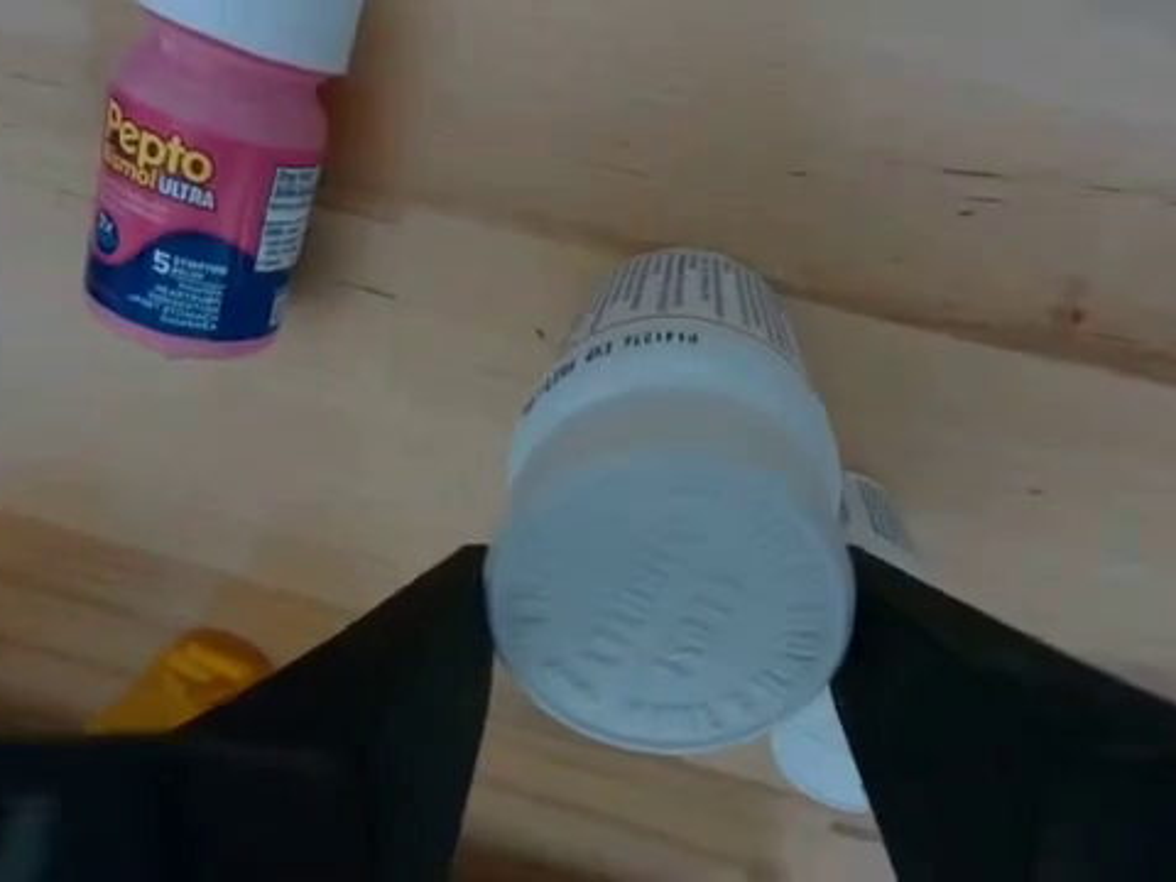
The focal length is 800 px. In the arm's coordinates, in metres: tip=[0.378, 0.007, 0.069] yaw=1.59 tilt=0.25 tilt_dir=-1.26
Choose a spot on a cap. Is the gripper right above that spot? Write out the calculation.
Cap: at (672, 603)
Where the gripper would land: (670, 587)
Offset right in the picture ≈ 0.002 m
Offset up in the picture ≈ 0.010 m, after correcting for the viewing angle (in raw pixels, the point is below the landing spot)
Picture right, in the arm's axes = (cos(yaw), sin(yaw)) = (cos(1.59), sin(1.59)) = (-0.019, 1.000)
Picture up, in the arm's axes = (-sin(yaw), cos(yaw)) = (-1.000, -0.019)
Move = offset right × picture right + offset up × picture up = 0.002 × (-0.019, 1.000) + 0.010 × (-1.000, -0.019) = (-0.010, 0.002) m
New position = tip + move = (0.378, 0.007) + (-0.010, 0.002) = (0.368, 0.009) m
Length of the move = √((-0.010)² + 0.002²) = 0.010 m
Lined up (within 0.02 m)? 0.010 < 0.02, so yes
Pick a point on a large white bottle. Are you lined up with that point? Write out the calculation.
Large white bottle: at (665, 527)
Where the gripper would land: (670, 587)
Offset right in the picture ≈ 0.001 m
Offset up in the picture ≈ 0.019 m
Picture right, in the arm's axes = (cos(yaw), sin(yaw)) = (cos(1.59), sin(1.59)) = (-0.019, 1.000)
Picture up, in the arm's axes = (-sin(yaw), cos(yaw)) = (-1.000, -0.019)
Move = offset right × picture right + offset up × picture up = 0.001 × (-0.019, 1.000) + 0.019 × (-1.000, -0.019) = (-0.019, 0.001) m
New position = tip + move = (0.378, 0.007) + (-0.019, 0.001) = (0.359, 0.008) m
Length of the move = √((-0.019)² + 0.001²) = 0.019 m
Lined up (within 0.02 m)? 0.019 < 0.02, so yes
